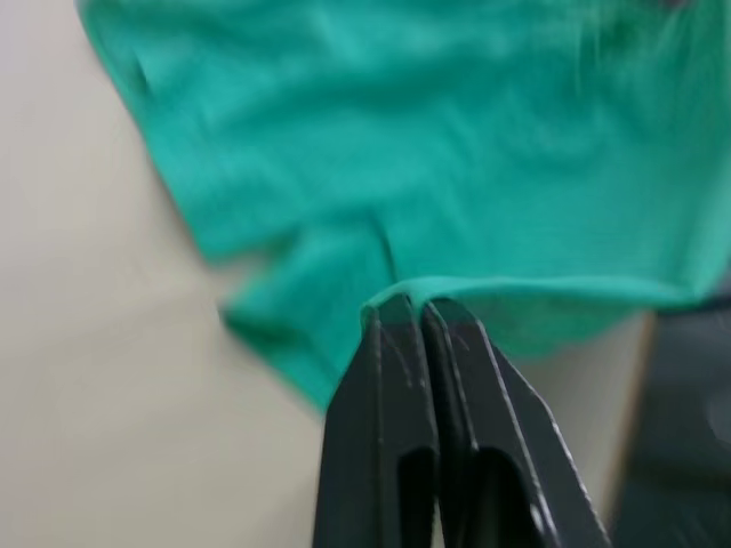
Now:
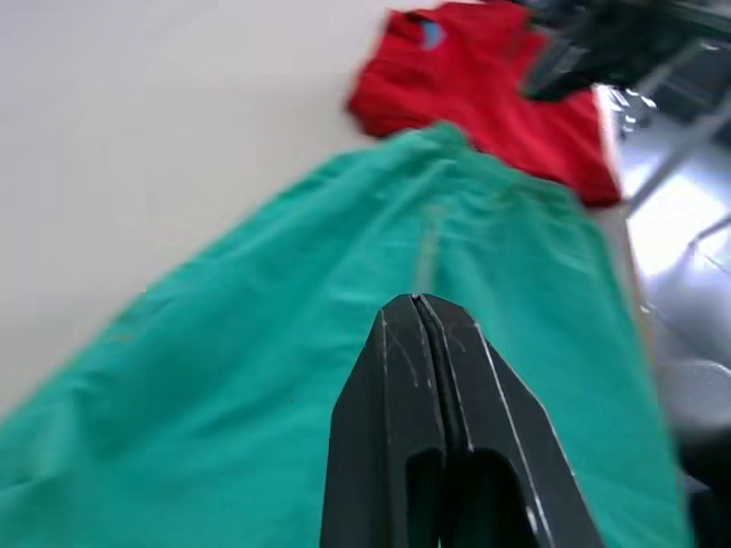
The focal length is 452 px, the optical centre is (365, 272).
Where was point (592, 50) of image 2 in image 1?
out of view
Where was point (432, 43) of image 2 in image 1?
out of view
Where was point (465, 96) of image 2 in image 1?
out of view
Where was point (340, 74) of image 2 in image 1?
out of view
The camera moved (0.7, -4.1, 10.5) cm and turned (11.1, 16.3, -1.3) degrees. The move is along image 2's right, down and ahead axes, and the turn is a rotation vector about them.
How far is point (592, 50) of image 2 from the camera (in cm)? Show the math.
In image 1: out of view, so can't triangulate
Estimated depth: about 22.0 cm
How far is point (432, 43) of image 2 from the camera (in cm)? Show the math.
In image 1: out of view, so can't triangulate
Estimated depth: about 42.0 cm
